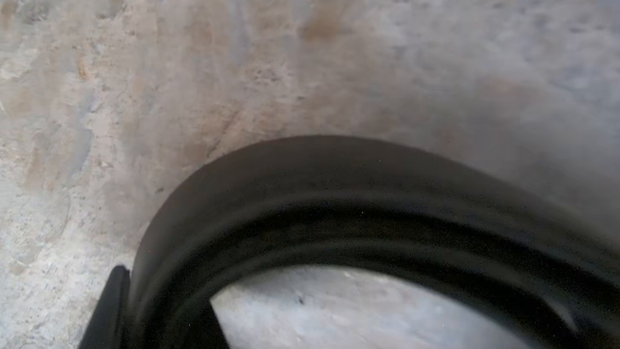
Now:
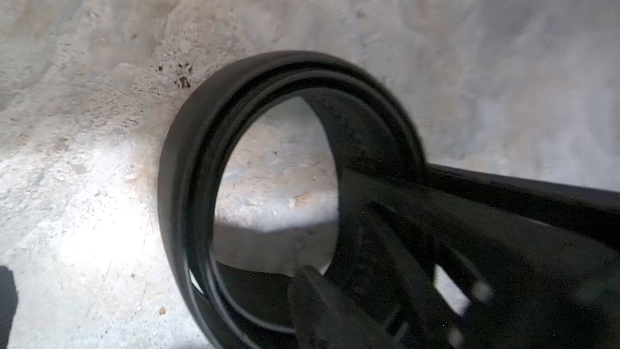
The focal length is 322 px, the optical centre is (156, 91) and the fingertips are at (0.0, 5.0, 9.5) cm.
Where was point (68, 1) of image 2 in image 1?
[74, 149]
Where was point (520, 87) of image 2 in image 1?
out of view
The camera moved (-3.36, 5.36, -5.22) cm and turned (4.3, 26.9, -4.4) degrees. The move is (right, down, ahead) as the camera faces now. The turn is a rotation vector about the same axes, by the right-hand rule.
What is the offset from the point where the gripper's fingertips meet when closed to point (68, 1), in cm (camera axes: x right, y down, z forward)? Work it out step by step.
Match in image 1: (74, 149)
Lens distortion: small
Corrected for the turn = (74, 149) rotated by (-4.3, -26.9, 4.4) degrees = (-137, 180)
Disparity in x = -137 - 68 = -205 px
Pixels from centre = -137 - 156 = -293 px
Depth = (focal length * move right - pixels from centre * move ahead) / disparity = (322 * (-3.36) - (-293) * (-5.22)) / (-205) = (-1081.92 - 1529.46) / (-205) = -2611.38 / (-205) = 12.7 cm
Right of the camera: about -3.4 cm
Down from the camera: about -3.3 cm
Offset = (right, down, depth) - fingertips = (-3.4, -3.3, 12.7) - (0.0, 5.0, 9.5) = (-3.4, -8.3, 3.2) cm
Would the fingertips close on that exact spot? no
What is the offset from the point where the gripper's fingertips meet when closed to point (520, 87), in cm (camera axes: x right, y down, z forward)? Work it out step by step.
Match in image 1: out of view, so can't triangulate
Estimated depth: about 16.1 cm
Right of the camera = (x - centre x) * depth / focal length = (520 - 156) * 16.1 / 322 = 18.2 cm
Down from the camera = (y - centre y) * depth / focal length = (87 - 91) * 16.1 / 322 = -0.2 cm
Offset = (right, down, depth) - fingertips = (18.2, -0.2, 16.1) - (0.0, 5.0, 9.5) = (18.2, -5.2, 6.6) cm
Would the fingertips close on that exact spot? no
